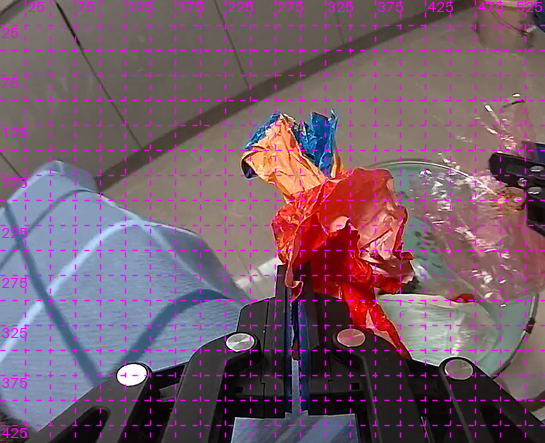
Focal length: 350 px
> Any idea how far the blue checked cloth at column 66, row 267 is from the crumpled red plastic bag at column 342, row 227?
22.6cm
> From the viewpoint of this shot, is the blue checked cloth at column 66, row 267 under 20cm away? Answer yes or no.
no
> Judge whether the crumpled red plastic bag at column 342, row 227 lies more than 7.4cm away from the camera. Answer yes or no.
yes
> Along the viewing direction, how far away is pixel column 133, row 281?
21.2cm
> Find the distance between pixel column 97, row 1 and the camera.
74.2cm
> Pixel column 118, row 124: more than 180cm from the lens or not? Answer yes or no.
no
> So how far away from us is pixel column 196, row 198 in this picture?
100.9cm
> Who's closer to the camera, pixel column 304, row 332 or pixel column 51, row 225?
pixel column 304, row 332
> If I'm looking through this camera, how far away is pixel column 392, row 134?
93.4cm
